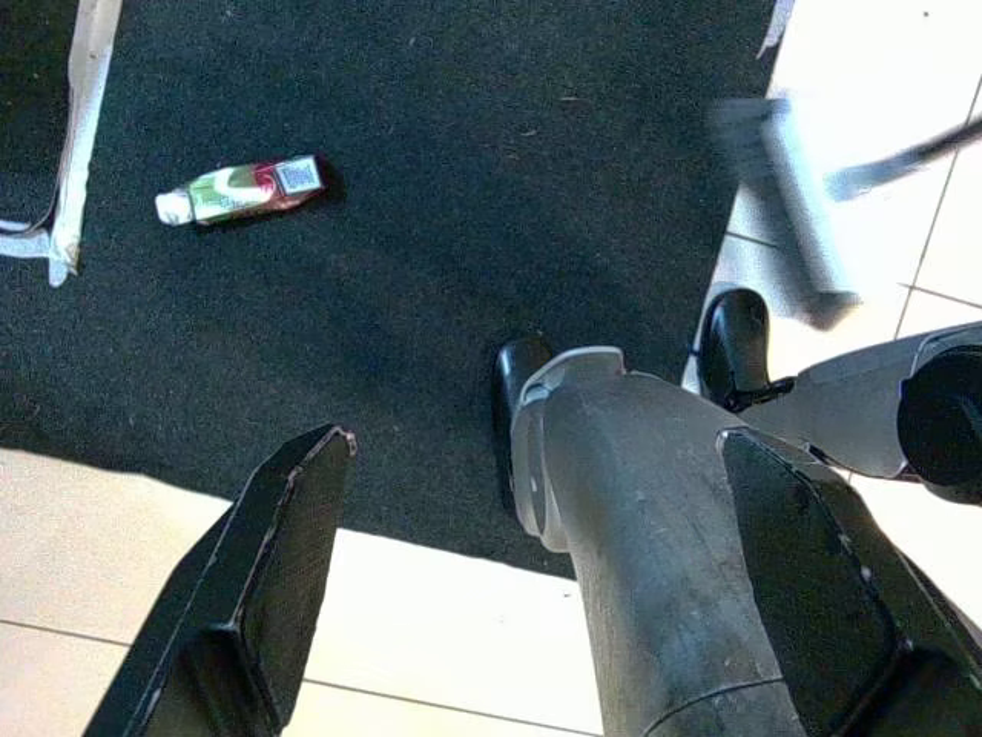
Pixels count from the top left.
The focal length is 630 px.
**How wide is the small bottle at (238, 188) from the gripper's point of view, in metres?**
approximately 0.05 m

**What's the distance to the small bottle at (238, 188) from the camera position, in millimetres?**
approximately 583 mm

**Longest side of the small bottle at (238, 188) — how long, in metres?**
approximately 0.16 m

